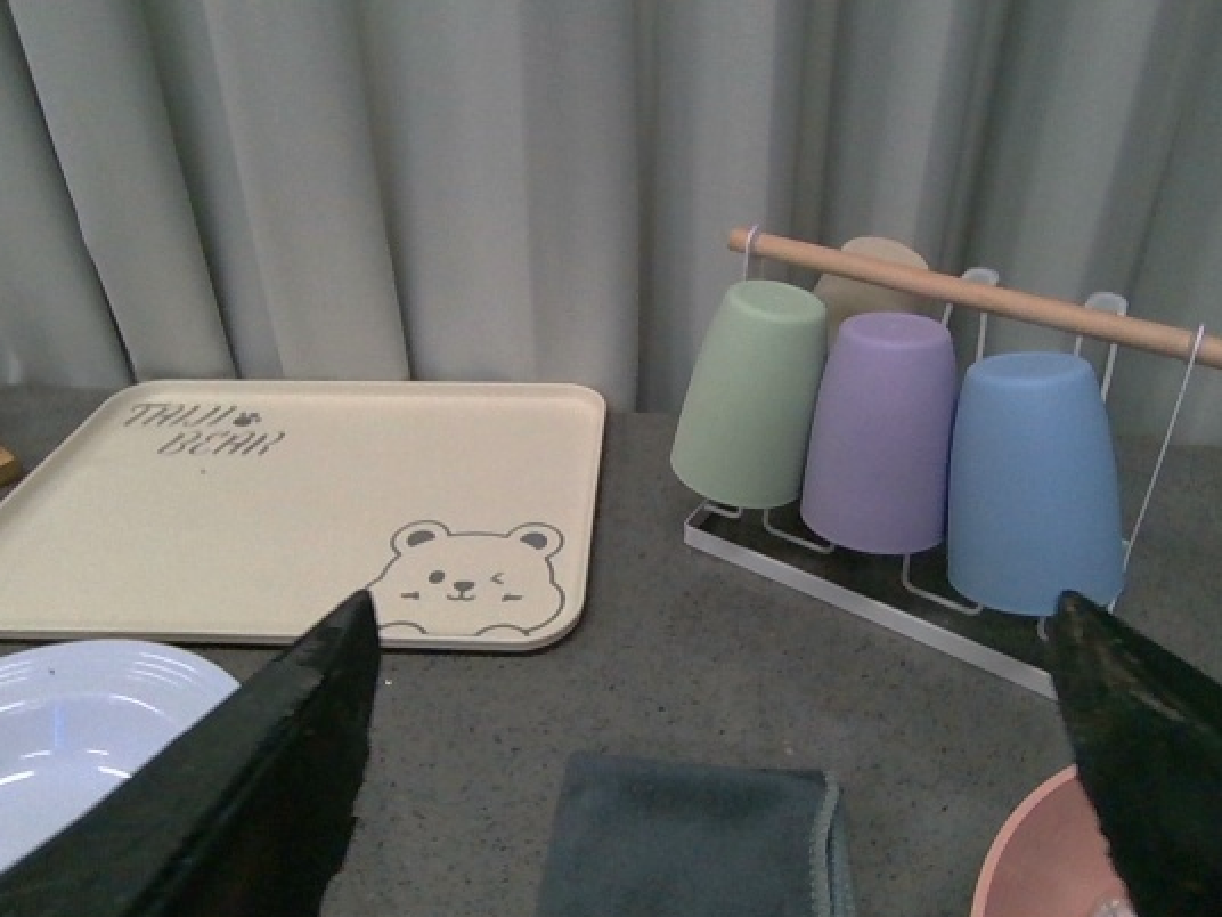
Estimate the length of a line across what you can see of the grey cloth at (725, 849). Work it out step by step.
Real span ≈ 12.0 cm
Edges: (548, 849), (846, 849)
Span in the image = 846 − 548 = 298 px
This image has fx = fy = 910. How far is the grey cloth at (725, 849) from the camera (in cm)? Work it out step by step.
Depth = focal length × real span ÷ span in the image = 910 × 12.0 ÷ 298 = 36.6 cm
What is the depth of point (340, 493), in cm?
59.7
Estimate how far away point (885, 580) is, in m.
0.504
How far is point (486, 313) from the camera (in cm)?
67.1
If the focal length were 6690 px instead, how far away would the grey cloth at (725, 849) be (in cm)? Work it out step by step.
Depth = focal length × real span ÷ span in the image = 6690 × 12.0 ÷ 298 = 269.4 cm
